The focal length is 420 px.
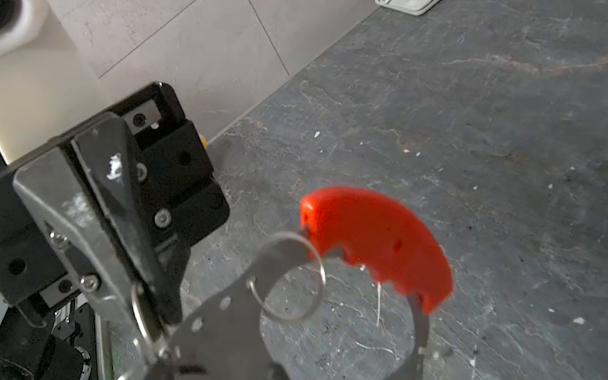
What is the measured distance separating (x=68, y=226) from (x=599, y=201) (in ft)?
1.388

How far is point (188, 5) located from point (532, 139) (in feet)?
1.647

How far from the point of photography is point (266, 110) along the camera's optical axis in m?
0.683

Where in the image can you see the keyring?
(288, 278)

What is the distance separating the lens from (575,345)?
14.17 inches

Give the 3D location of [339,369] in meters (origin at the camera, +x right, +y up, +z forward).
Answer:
(0.025, -0.148, 0.409)

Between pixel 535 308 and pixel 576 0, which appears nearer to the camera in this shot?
pixel 535 308

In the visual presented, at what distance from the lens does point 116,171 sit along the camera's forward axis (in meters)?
0.131

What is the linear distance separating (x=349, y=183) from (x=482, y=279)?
0.560 ft

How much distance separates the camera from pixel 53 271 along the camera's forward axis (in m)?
0.162

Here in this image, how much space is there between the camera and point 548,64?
0.511 metres

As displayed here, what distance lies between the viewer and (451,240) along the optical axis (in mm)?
438

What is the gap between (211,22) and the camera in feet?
2.213

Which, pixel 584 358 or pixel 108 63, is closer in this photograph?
pixel 584 358

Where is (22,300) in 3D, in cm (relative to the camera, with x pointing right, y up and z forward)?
(-11.9, -4.4, 16.2)

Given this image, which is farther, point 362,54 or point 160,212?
point 362,54

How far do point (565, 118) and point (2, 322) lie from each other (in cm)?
60.6

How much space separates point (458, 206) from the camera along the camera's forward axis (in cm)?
45.5
